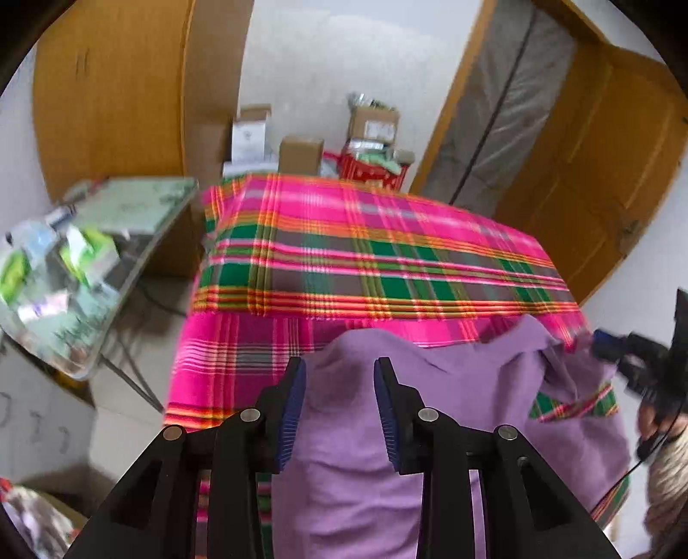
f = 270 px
### How far are the point at 337,210 and the point at 268,407 from each other? (Unit: cm) Return JSON.
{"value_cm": 38.4}

### Need the farther of the point at 337,210 and the point at 305,277 from the camera. Return JSON.
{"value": "point at 337,210"}

### Work out which of the point at 331,162 and the point at 268,407 is closer to the camera. Return JSON.
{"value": "point at 268,407"}

### Which is more close to camera, the point at 241,265 or the point at 523,301? Return JSON.
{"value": "point at 241,265"}

